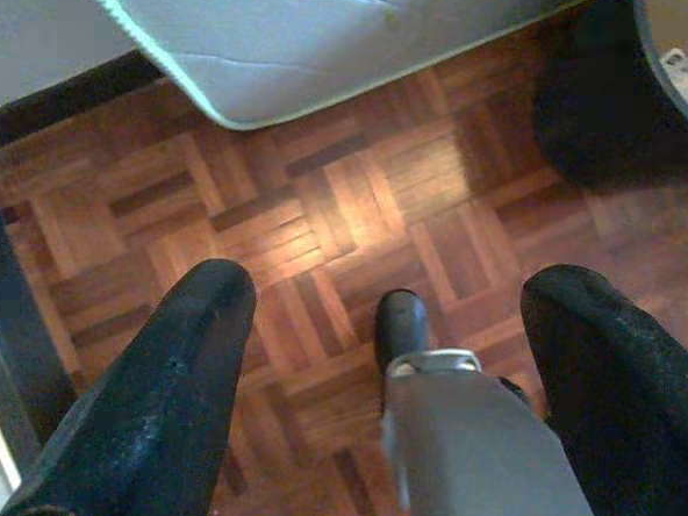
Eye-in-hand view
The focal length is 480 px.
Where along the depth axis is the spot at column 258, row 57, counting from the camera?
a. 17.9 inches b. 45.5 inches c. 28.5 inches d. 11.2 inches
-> a
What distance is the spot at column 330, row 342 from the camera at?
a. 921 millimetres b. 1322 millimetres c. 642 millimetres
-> c
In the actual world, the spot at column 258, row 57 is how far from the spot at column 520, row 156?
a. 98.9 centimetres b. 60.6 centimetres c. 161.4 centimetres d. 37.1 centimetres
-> d
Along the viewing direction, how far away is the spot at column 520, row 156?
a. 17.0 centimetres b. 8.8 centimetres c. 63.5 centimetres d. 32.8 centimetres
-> c
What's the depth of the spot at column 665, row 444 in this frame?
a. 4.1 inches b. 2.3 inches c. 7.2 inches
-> b
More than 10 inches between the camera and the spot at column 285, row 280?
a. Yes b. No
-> a
